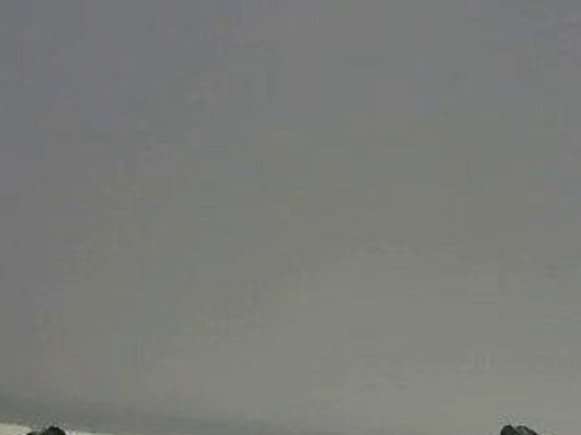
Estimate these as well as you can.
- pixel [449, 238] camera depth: 76 centimeters
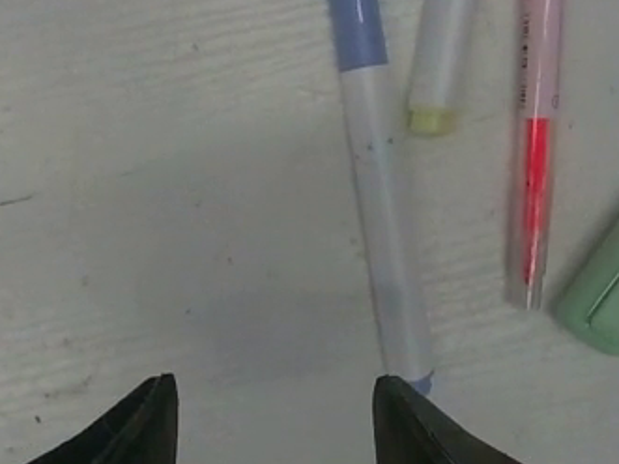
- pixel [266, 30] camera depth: 20 centimeters
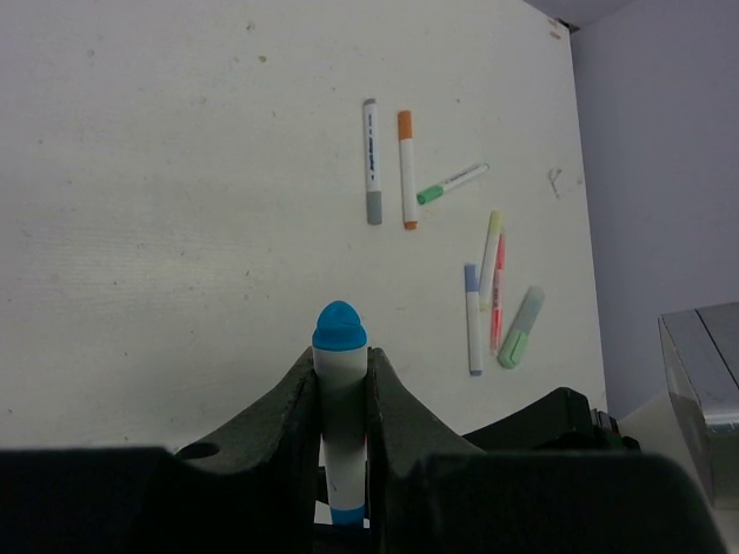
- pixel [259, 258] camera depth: 37 centimeters
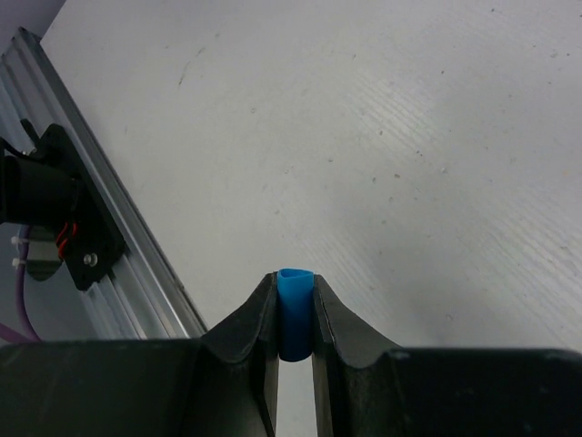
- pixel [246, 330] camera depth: 9 centimeters
